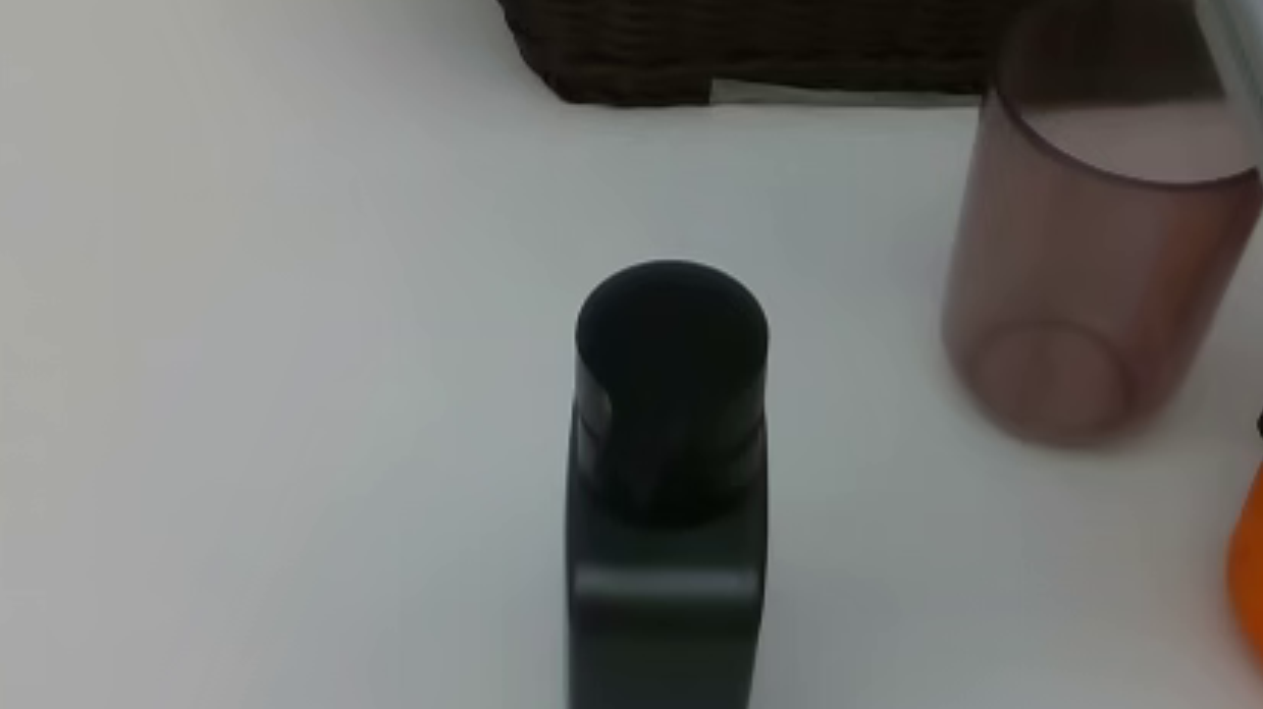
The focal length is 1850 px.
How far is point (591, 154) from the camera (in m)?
0.524
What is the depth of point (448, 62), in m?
0.541
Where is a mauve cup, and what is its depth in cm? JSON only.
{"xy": [1096, 246], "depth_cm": 39.9}
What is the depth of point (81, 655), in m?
0.415
